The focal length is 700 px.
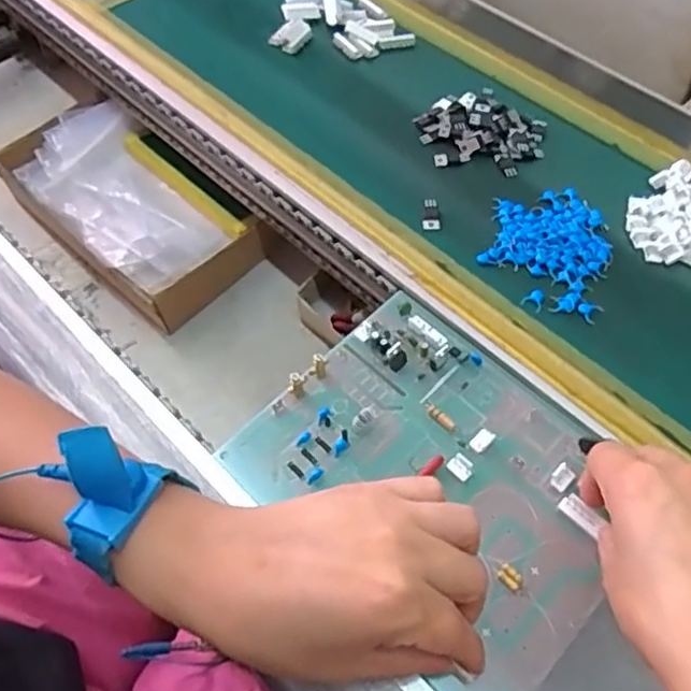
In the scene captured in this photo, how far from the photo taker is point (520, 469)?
0.358 metres

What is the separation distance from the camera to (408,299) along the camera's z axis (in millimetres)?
408

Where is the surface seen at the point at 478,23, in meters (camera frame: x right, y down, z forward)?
(0.105, -0.254, 0.528)

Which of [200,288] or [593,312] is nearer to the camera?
[593,312]

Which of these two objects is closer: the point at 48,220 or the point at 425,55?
the point at 425,55

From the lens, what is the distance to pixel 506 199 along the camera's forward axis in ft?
1.408

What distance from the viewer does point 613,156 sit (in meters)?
0.454

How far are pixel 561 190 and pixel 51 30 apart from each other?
45.4 centimetres

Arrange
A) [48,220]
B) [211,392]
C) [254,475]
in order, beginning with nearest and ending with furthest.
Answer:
[254,475] < [211,392] < [48,220]

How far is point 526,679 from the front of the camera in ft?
1.021

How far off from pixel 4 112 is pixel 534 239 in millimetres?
552

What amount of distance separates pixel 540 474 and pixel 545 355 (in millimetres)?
65

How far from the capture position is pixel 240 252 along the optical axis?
52.3 cm

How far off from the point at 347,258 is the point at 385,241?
0.030m

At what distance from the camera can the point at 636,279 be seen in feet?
1.306

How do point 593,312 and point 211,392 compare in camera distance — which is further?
point 211,392

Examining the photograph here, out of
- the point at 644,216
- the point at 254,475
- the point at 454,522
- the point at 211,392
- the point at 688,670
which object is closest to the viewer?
the point at 688,670

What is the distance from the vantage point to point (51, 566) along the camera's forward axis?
0.509 m

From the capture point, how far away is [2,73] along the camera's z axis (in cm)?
70.2

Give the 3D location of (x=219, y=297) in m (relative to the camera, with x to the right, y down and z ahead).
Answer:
(-0.097, -0.039, 0.544)

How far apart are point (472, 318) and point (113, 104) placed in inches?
15.31

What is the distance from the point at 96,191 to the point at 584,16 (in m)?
0.425

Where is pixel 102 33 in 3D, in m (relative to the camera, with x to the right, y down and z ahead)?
(-0.193, -0.249, 0.551)
